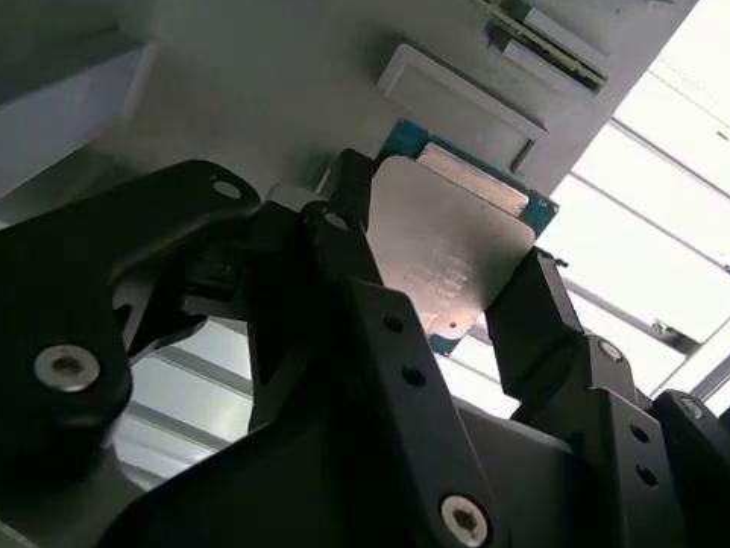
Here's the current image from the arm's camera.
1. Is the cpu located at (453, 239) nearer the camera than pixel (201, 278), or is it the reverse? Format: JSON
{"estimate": "pixel (201, 278)"}
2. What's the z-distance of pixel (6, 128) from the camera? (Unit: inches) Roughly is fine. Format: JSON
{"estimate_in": 5}
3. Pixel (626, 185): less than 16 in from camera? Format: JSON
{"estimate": true}
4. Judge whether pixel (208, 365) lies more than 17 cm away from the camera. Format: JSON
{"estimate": true}
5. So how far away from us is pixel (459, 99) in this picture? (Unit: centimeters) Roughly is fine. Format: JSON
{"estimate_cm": 19}
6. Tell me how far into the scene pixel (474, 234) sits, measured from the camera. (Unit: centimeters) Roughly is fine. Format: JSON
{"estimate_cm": 14}
